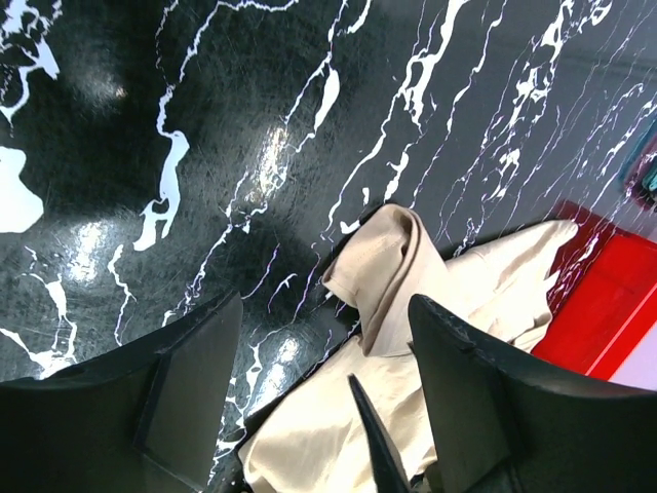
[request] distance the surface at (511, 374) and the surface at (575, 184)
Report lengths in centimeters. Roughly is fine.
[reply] 39 cm
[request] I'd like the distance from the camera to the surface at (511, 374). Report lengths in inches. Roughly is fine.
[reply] 3 in
